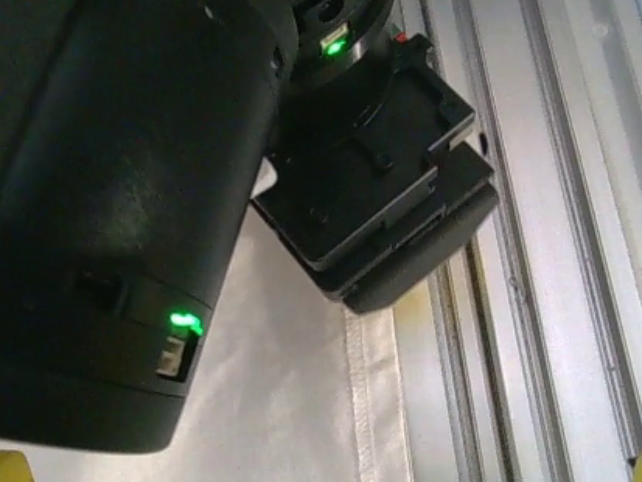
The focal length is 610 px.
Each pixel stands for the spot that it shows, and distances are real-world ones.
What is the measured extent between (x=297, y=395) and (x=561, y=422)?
0.101 m

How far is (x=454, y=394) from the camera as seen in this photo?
235 millimetres

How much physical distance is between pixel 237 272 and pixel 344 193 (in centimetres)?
11.1

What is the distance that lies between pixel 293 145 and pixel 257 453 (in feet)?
0.441

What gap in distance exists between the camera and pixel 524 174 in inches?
10.09

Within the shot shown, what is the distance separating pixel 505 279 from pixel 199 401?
0.440ft

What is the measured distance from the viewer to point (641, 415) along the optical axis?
224mm

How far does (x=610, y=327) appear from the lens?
235 mm

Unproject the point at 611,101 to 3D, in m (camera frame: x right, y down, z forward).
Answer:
(0.124, -0.059, 0.260)

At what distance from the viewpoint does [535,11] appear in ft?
0.916

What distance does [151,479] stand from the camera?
243mm

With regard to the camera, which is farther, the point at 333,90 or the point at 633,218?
the point at 633,218

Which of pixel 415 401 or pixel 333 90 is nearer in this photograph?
pixel 333 90

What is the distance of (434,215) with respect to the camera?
176 mm

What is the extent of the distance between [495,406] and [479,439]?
0.045ft

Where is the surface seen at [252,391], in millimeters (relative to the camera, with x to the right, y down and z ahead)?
(-28, 61, 248)

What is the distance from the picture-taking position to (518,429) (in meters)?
0.226

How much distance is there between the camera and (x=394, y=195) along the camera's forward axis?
0.537 feet

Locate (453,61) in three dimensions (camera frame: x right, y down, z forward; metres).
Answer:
(0.060, -0.081, 0.277)

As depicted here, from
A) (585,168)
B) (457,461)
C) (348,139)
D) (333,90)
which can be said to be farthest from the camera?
(585,168)

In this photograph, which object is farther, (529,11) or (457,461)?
(529,11)

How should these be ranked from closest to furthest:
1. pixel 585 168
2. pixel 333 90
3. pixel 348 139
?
1. pixel 333 90
2. pixel 348 139
3. pixel 585 168

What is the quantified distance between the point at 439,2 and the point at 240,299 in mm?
164
